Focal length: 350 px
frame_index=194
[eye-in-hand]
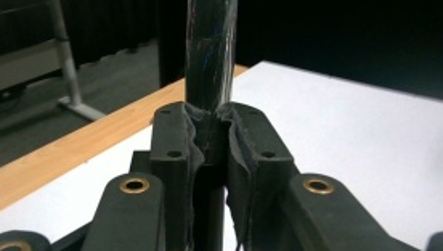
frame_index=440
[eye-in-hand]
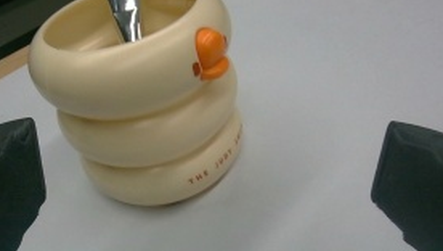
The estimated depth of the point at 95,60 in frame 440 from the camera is 14.1 centimetres.
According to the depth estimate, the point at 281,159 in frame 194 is 8.0 centimetres from the camera.
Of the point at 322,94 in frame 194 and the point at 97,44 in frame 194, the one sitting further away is the point at 97,44 in frame 194.
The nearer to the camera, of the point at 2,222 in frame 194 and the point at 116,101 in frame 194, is the point at 2,222 in frame 194.
